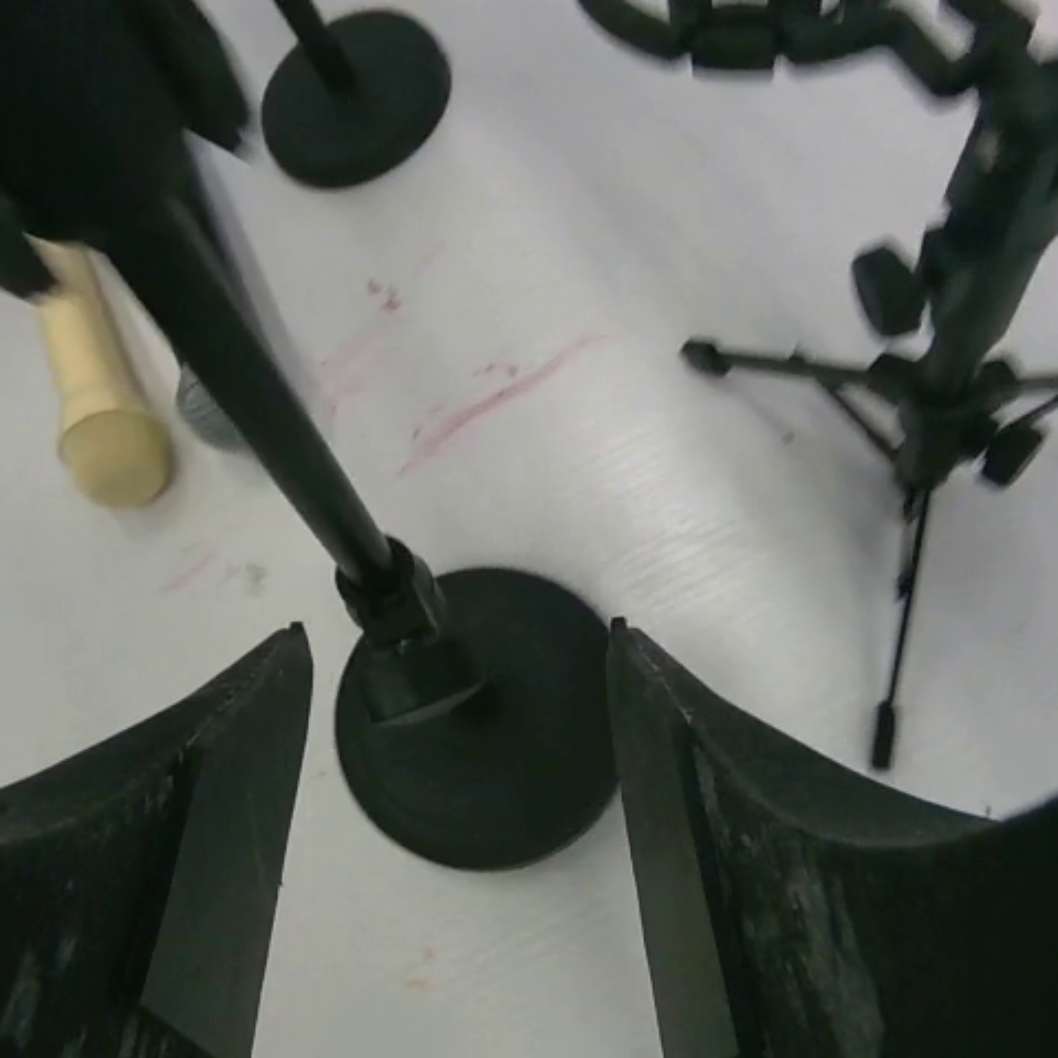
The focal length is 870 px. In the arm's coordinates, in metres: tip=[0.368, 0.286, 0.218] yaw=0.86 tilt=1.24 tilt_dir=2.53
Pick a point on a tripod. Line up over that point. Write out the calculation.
Tripod: pixel (975, 265)
Spot straight below the gripper: (626, 760)
Gap right in the picture ≈ 0.102 m
Gap up in the picture ≈ 0.080 m
Picture right, in the arm's axes = (cos(yaw), sin(yaw)) = (cos(0.86), sin(0.86)) = (0.652, 0.758)
Picture up, in the arm's axes = (-sin(yaw), cos(yaw)) = (-0.758, 0.652)
Move = gap right × picture right + gap up × picture up = 0.102 × (0.652, 0.758) + 0.080 × (-0.758, 0.652) = (0.006, 0.129) m
Goal = tip + move = (0.368, 0.286) + (0.006, 0.129) = (0.374, 0.415) m
Distance to move = √(0.006² + 0.129²) = 0.129 m
Lined up already (within 0.02 m)? 0.129 ≥ 0.02, so no
